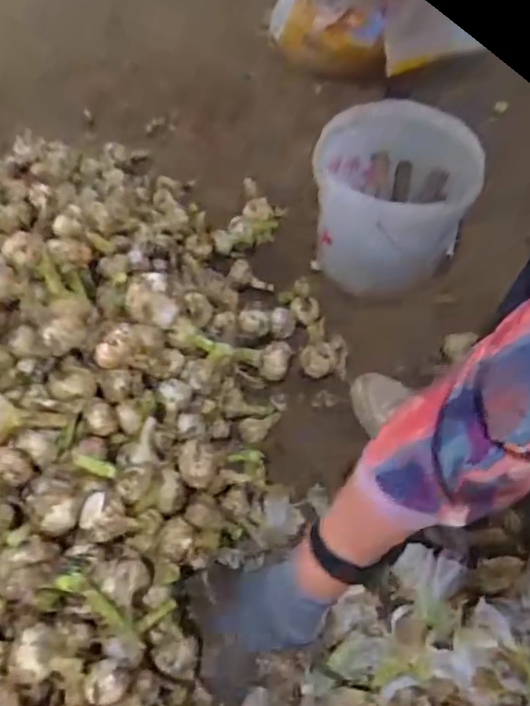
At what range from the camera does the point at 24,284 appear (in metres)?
0.750

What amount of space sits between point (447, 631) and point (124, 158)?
929 millimetres

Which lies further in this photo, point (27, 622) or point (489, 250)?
point (489, 250)

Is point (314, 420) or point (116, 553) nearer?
point (116, 553)

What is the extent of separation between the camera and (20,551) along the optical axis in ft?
1.933

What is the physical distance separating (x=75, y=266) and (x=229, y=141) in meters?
0.479

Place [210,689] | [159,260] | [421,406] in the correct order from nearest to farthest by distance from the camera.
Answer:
[421,406] → [210,689] → [159,260]

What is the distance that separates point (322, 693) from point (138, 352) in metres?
0.453

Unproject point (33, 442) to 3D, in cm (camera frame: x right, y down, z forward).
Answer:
(-26.8, 10.3, 65.7)

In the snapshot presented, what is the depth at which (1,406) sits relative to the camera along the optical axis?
2.070ft

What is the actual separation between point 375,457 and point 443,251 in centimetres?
49.3

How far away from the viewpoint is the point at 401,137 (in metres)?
0.897

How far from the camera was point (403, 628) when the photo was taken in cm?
64.4

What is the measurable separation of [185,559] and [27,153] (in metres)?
0.673

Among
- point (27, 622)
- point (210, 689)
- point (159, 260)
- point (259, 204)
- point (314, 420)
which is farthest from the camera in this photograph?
point (259, 204)

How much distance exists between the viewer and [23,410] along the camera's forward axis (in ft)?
2.124

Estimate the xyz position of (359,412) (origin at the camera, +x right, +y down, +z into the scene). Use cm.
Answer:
(13.3, 8.3, 79.6)

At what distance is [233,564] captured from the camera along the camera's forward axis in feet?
2.450

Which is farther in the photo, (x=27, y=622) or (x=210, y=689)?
(x=210, y=689)

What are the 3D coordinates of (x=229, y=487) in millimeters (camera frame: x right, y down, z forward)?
(-47, 177, 750)

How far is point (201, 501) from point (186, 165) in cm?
69.1

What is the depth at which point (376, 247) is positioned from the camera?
0.842 meters

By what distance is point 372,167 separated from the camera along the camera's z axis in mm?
920
